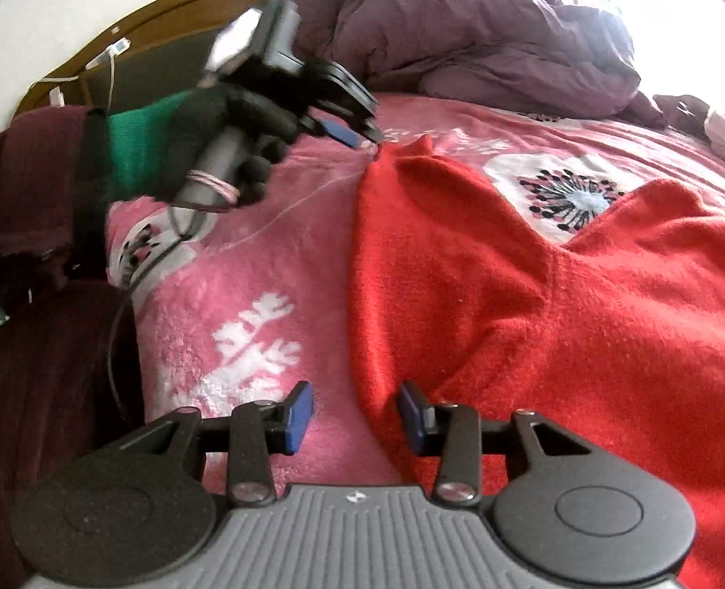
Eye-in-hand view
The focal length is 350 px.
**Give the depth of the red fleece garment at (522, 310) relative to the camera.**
15.9 cm

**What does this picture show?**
A gripper's jaws are in front of a red fuzzy garment lying on a pink patterned blanket, while a second gripper reaches in from the left near the garment's edge.

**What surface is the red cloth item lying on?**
A bed with a pink patterned blanket

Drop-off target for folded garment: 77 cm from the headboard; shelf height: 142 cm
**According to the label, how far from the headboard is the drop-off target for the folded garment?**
The drop-off target is 77 cm from the headboard.

